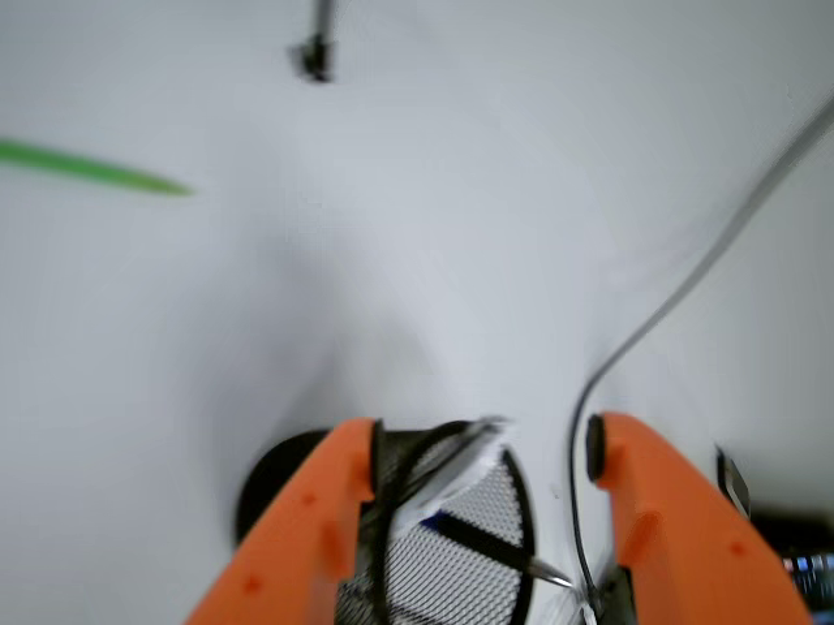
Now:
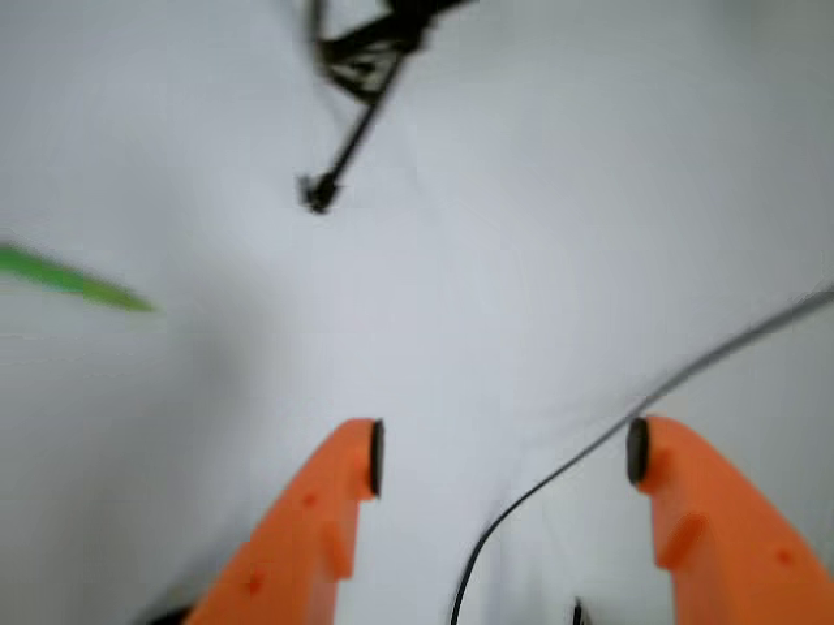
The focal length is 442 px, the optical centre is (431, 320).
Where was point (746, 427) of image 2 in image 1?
out of view
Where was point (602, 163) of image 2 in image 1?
out of view
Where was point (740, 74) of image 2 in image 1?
out of view
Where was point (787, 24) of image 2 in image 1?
out of view
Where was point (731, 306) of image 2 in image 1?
out of view
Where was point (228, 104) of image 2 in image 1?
out of view
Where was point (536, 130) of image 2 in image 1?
out of view
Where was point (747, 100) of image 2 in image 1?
out of view
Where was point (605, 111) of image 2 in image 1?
out of view
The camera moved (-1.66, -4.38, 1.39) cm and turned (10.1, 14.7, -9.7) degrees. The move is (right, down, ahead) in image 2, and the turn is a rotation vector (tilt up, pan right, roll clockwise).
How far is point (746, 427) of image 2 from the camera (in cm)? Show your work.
Same point in image 1: out of view, so can't triangulate
Depth ≈ 53.8 cm
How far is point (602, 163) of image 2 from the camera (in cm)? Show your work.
Same point in image 1: out of view, so can't triangulate
Depth ≈ 40.9 cm
